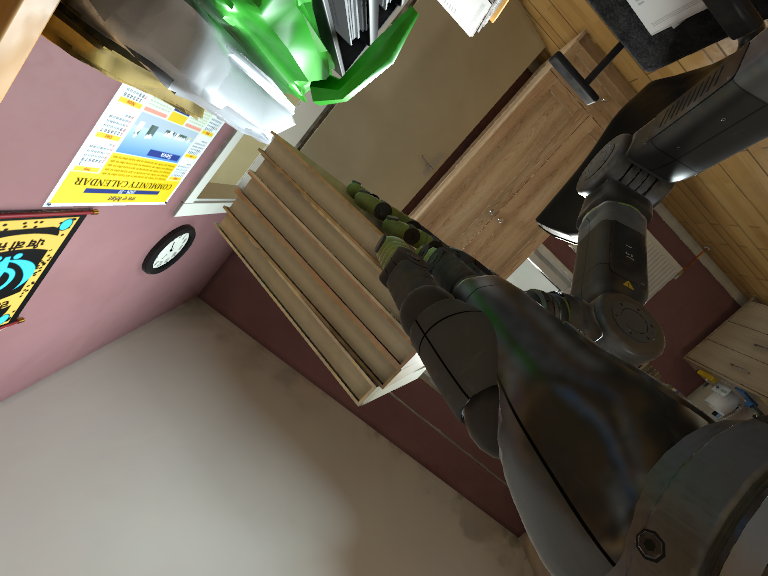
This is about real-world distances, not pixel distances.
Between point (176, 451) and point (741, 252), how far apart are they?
3.811 metres

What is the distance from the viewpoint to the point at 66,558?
3.726 ft

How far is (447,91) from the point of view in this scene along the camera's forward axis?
2.220 meters

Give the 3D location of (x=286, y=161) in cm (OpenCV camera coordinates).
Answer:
(-7.2, -9.3, 25.6)

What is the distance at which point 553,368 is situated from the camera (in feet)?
0.265

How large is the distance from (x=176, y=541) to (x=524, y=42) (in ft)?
10.545

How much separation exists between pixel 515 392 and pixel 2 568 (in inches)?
66.85

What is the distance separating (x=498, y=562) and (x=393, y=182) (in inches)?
125.86

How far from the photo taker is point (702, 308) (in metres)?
2.947

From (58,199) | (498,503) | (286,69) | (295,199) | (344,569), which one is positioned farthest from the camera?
(498,503)

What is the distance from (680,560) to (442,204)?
7.116 ft

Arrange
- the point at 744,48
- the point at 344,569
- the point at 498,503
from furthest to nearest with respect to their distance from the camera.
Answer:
the point at 498,503, the point at 344,569, the point at 744,48

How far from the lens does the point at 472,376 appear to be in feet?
0.315

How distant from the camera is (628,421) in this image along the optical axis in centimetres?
6.5

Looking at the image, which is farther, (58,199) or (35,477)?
(35,477)

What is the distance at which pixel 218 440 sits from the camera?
1.897m

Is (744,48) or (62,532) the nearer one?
(744,48)

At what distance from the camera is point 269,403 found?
2.426 meters

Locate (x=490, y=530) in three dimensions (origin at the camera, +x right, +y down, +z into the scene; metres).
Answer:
(0.990, 2.255, 3.224)

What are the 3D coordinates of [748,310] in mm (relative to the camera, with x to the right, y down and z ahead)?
(2901, 179, 2760)

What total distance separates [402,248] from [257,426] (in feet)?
7.704

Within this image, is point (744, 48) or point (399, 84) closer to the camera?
point (744, 48)

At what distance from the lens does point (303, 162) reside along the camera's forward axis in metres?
0.248
